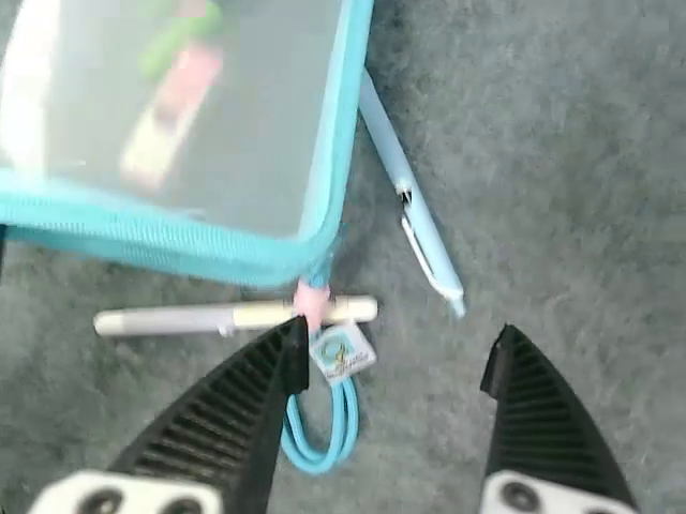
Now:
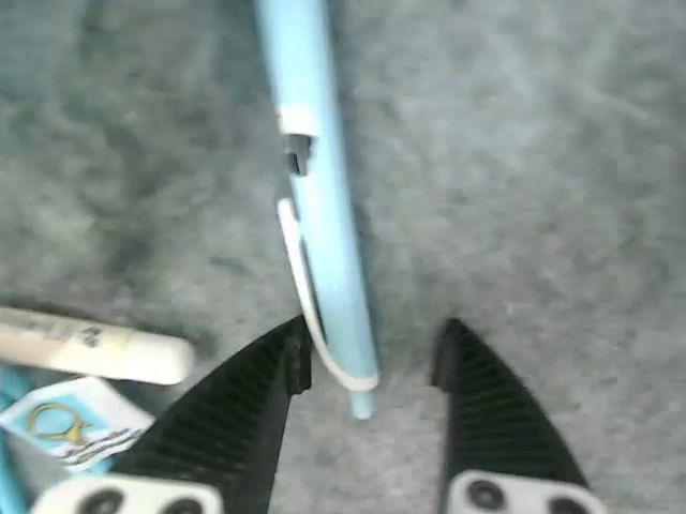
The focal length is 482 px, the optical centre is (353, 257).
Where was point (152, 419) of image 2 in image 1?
[372, 345]
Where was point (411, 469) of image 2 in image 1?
hidden
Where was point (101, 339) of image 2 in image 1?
[348, 302]
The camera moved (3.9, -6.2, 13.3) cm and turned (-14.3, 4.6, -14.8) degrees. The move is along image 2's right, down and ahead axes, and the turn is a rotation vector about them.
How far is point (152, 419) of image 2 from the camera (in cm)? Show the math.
Match in image 1: (372, 345)
Lens distortion: small
With the camera's turn undone = (372, 345) rotated by (14.3, -4.6, 14.8) degrees = (326, 222)
Shift in y = 222 - 419 = -197 px
Pixels from centre = 222 - 257 = -35 px
Depth = (focal length · move down - pixels from centre · move ahead) / shift = (482 · (-6.2) - (-35) · 13.3) / (-197) = (-2988.4 - (-465.5)) / (-197) = -2522.9 / (-197) = 12.8 cm
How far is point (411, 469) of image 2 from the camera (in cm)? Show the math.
Match in image 1: hidden, so can't triangulate
Estimated depth ≈ 14.3 cm
